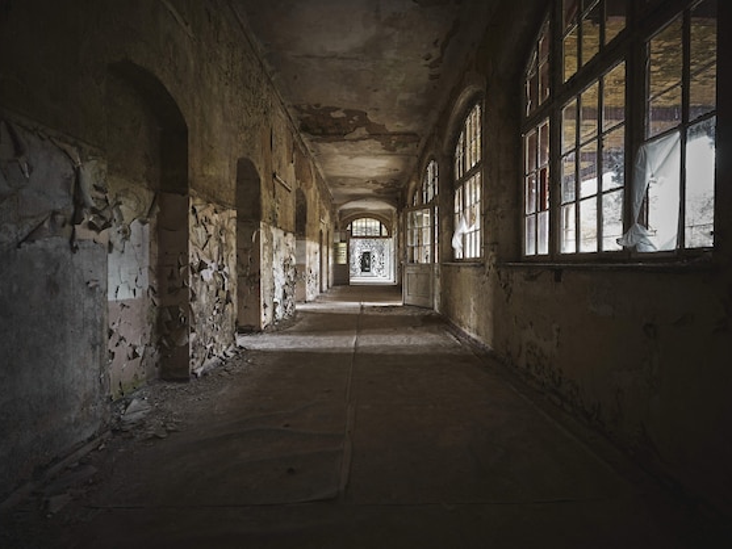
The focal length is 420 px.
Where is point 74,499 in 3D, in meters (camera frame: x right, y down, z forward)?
(-1.30, 1.01, 1.93)

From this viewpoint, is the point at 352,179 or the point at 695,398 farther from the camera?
the point at 352,179

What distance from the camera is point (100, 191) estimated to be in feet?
8.14

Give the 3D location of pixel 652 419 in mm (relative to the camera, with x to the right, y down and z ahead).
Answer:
(1425, 722, 2072)

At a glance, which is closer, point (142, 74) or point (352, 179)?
point (142, 74)

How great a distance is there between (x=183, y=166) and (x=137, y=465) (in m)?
2.40

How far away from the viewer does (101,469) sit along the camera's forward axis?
221 cm

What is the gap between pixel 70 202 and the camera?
2239mm

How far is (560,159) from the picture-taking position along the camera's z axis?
138 inches

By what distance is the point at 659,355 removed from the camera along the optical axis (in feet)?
6.67

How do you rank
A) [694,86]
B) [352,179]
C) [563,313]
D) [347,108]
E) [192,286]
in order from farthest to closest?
[352,179], [347,108], [192,286], [563,313], [694,86]

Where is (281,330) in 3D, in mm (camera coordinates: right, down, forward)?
(-1271, 848, 6474)

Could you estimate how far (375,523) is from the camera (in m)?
1.75

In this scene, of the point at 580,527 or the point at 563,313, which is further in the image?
the point at 563,313

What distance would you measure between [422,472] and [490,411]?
1.03m

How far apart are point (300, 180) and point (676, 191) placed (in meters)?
8.15

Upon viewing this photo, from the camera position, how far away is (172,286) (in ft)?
12.2

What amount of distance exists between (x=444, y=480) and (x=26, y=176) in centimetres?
241

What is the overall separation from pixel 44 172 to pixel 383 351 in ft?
12.2

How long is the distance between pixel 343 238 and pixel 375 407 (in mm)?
18005

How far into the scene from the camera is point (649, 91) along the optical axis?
8.05 ft

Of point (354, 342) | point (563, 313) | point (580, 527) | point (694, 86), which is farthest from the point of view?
point (354, 342)

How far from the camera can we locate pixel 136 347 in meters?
3.41
